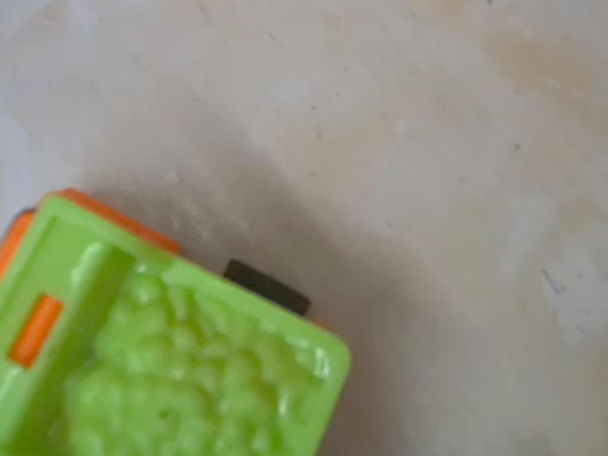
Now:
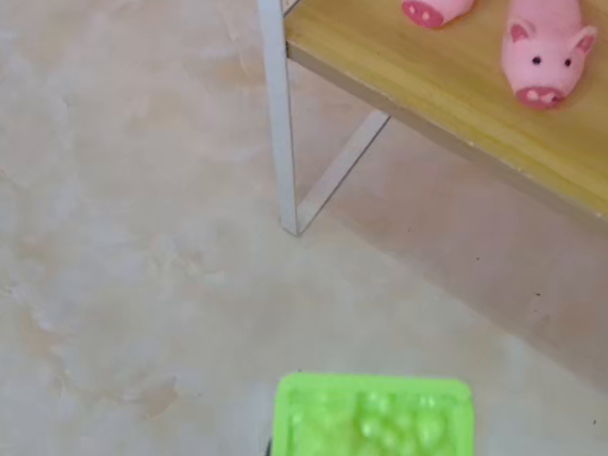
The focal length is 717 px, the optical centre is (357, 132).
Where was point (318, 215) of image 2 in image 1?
out of view
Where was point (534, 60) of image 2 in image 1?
out of view
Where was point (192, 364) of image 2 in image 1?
out of view
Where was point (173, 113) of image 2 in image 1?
out of view
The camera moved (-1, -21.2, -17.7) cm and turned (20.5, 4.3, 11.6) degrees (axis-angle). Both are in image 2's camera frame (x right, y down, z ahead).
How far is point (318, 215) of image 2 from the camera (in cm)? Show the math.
Match in image 1: out of view, so can't triangulate
Depth ≈ 43.3 cm
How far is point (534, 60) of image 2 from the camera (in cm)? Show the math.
Match in image 1: out of view, so can't triangulate
Depth ≈ 26.5 cm
